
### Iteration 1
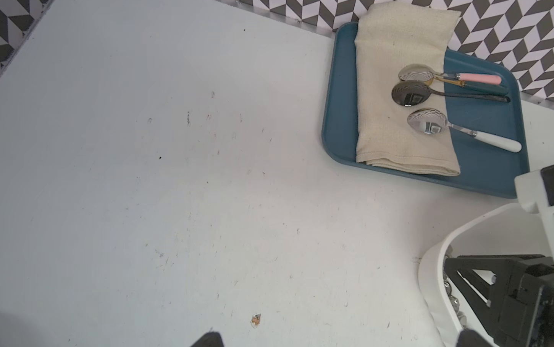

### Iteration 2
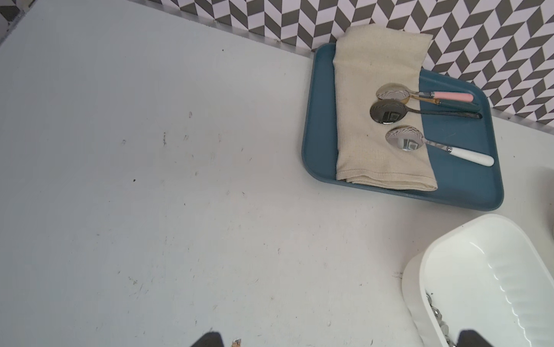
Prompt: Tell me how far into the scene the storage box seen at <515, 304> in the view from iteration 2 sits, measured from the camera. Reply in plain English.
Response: From where the picture was taken, the storage box seen at <515, 304> in the view from iteration 2 is about 279 millimeters away.

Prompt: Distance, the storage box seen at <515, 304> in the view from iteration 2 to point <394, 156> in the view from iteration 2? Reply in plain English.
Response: distance from the storage box seen at <515, 304> in the view from iteration 2 to point <394, 156> in the view from iteration 2 is roughly 235 millimeters

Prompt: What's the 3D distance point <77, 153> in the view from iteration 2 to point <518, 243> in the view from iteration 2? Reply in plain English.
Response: The real-world distance between point <77, 153> in the view from iteration 2 and point <518, 243> in the view from iteration 2 is approximately 528 millimeters.

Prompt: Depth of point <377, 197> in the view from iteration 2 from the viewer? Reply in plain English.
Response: From where the picture was taken, point <377, 197> in the view from iteration 2 is about 337 millimeters away.

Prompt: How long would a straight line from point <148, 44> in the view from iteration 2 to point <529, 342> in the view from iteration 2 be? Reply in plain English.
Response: Point <529, 342> in the view from iteration 2 lies at a distance from point <148, 44> in the view from iteration 2 of about 630 millimeters.

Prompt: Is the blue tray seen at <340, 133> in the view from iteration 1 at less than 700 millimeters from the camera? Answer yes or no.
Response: Yes

